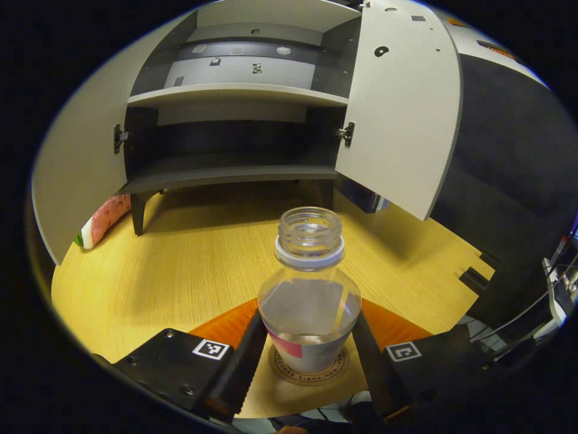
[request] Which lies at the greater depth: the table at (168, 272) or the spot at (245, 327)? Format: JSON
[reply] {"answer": "table at (168, 272)"}
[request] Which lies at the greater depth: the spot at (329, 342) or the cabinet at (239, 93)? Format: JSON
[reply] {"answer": "cabinet at (239, 93)"}
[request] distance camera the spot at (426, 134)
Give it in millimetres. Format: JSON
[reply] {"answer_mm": 193}
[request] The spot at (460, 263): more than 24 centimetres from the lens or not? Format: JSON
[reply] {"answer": true}
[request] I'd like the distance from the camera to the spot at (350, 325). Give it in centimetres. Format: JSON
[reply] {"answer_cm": 9.7}
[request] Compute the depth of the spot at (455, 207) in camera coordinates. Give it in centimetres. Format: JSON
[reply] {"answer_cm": 70.5}
